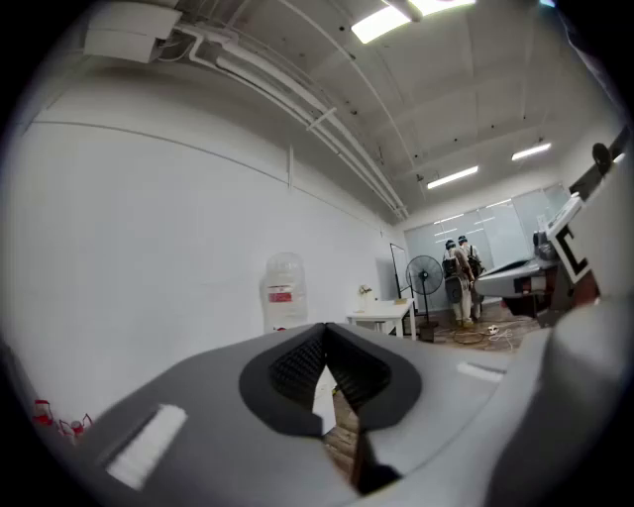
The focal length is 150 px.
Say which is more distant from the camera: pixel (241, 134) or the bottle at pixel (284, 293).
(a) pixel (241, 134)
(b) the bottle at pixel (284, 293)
a
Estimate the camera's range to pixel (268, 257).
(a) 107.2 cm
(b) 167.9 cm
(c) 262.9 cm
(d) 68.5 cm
a
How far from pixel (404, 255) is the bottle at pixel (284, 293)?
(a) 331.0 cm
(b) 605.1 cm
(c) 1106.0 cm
a
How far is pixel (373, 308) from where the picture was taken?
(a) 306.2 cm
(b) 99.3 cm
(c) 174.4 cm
c
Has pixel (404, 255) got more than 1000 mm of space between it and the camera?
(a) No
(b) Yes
b
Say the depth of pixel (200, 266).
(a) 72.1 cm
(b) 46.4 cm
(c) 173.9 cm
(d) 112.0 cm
a
